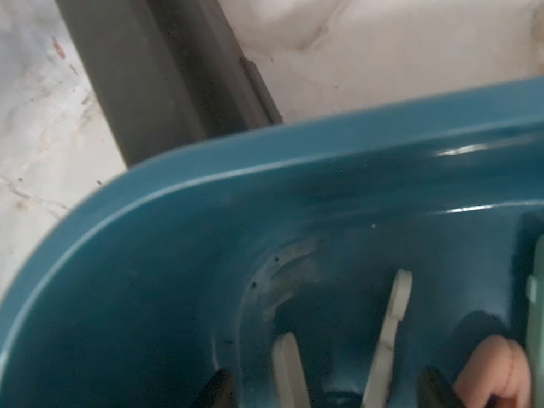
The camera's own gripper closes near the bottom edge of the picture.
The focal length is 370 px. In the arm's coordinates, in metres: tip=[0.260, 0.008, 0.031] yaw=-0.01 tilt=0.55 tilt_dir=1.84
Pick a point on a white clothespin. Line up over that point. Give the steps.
White clothespin: pixel (371, 405)
Spot straight below the gripper: (337, 365)
Error right in the picture: about 0.011 m
Error up in the picture: about -0.006 m
Picture right, in the arm's axes = (cos(yaw), sin(yaw)) = (cos(-0.01), sin(-0.01)) = (1.000, -0.010)
Picture up, in the arm's axes = (-sin(yaw), cos(yaw)) = (0.010, 1.000)
Move = error right * picture right + error up * picture up = 0.011 * (1.000, -0.010) + (-0.006) * (0.010, 1.000) = (0.011, -0.006) m
Target = tip + move = (0.260, 0.008) + (0.011, -0.006) = (0.271, 0.002) m
Distance to move = sqrt(0.011^2 + (-0.006)^2) = 0.013 m
Lined up already (within 0.02 m)? 0.013 < 0.02, so yes
